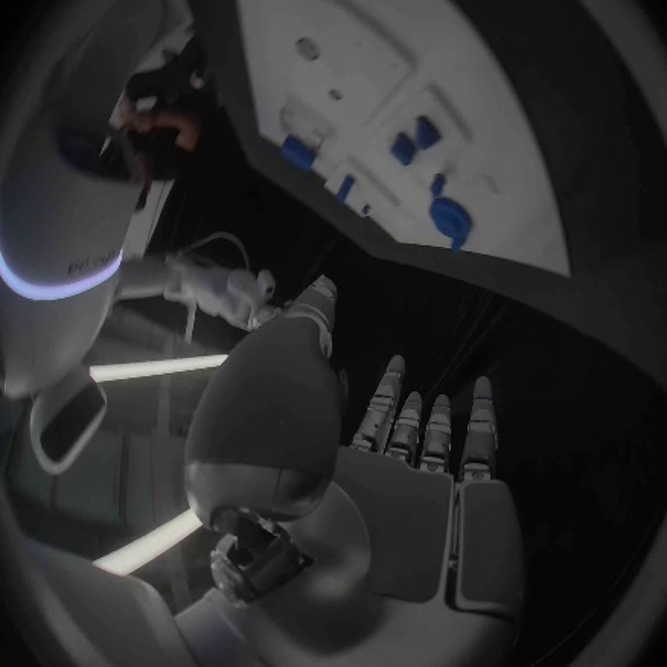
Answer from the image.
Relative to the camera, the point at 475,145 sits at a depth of 0.122 m.
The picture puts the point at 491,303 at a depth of 0.619 m.
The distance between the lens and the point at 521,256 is 0.186 m.
